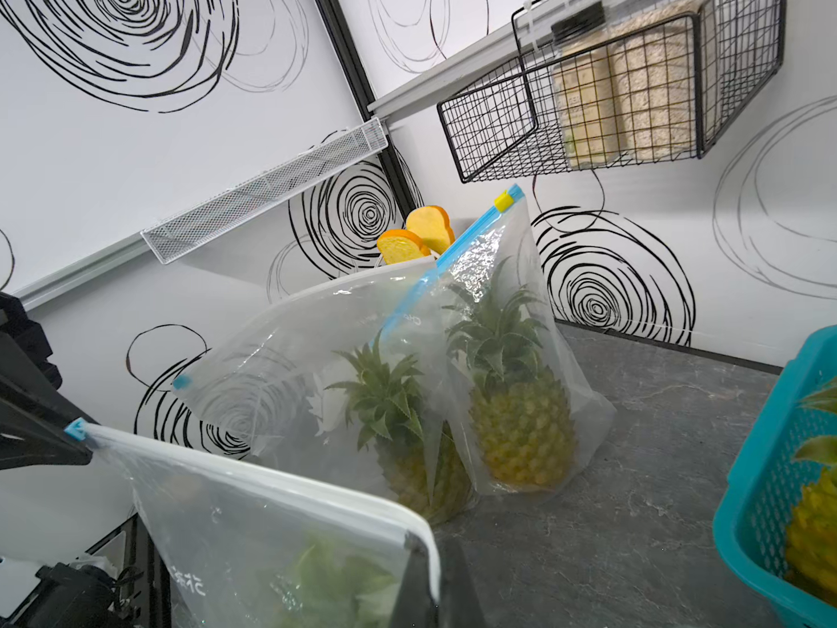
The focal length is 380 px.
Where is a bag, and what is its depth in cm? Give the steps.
Pixel: (327, 391)
Opposite edges: (219, 427), (443, 388)
Apparent size = √((443 - 219)² + (427 - 388)²) = 227 px
Physical size ≈ 21.1 cm
Distance = focal length × physical size / apparent size = 380 × 21.1 / 227 = 35.3 cm
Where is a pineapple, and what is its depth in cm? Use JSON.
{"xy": [521, 418], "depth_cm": 38.5}
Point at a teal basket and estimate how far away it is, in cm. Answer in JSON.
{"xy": [768, 479], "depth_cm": 27.8}
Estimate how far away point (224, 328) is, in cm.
74.4
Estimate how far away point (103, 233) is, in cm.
61.3
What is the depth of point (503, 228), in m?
0.315
